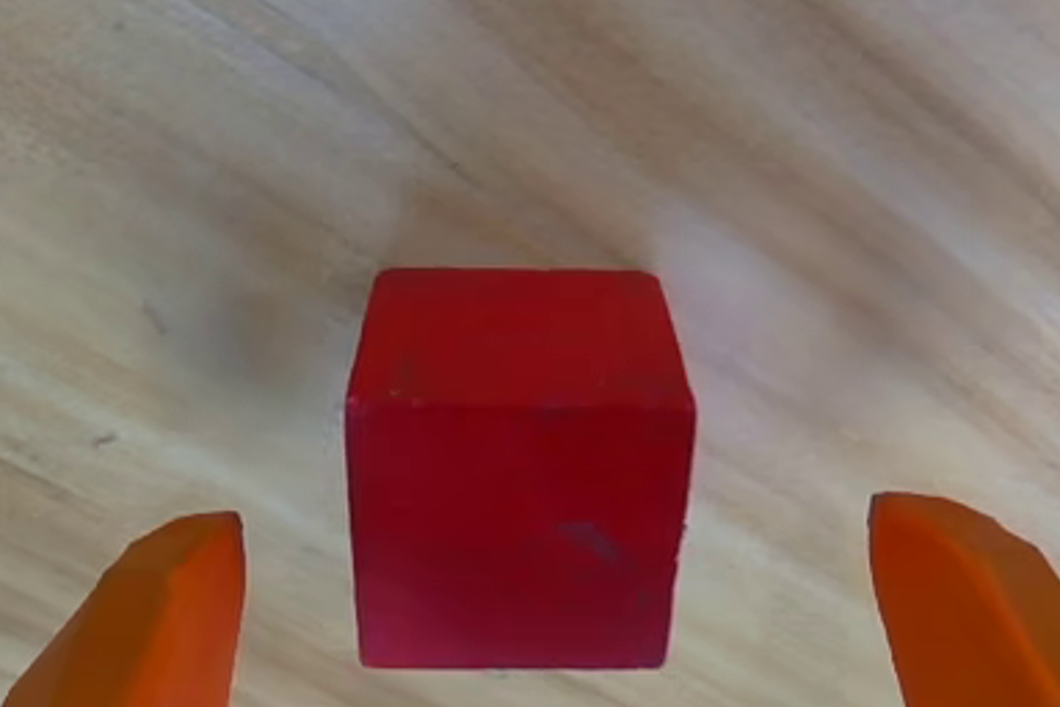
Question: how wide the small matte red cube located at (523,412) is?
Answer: ~0.039 m

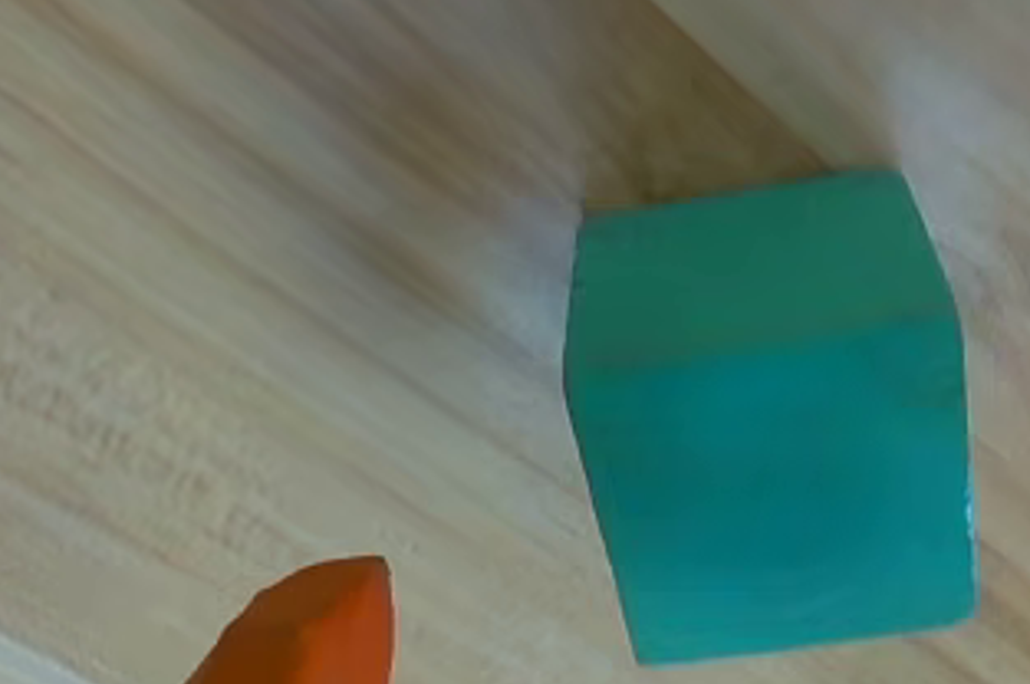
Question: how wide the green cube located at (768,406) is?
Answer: ~0.040 m

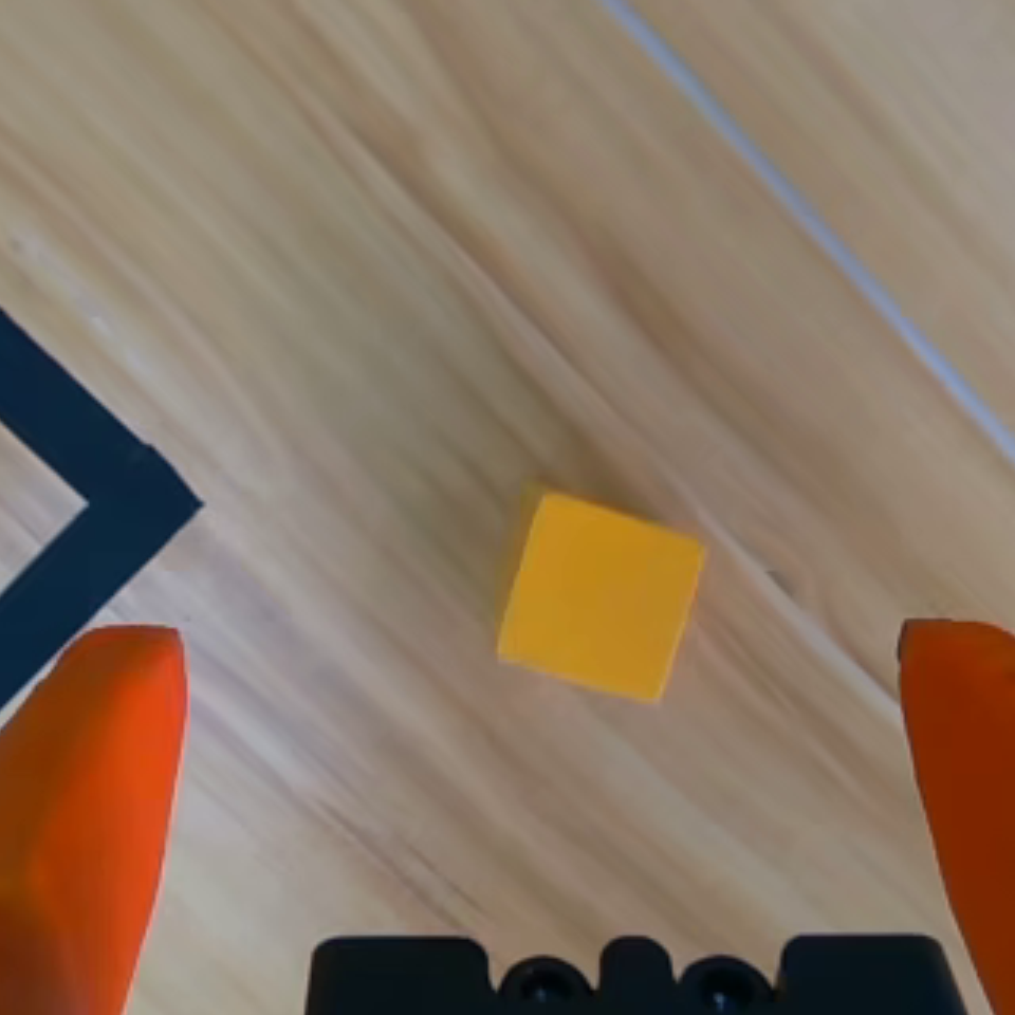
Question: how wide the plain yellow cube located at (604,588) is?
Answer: ~0.039 m

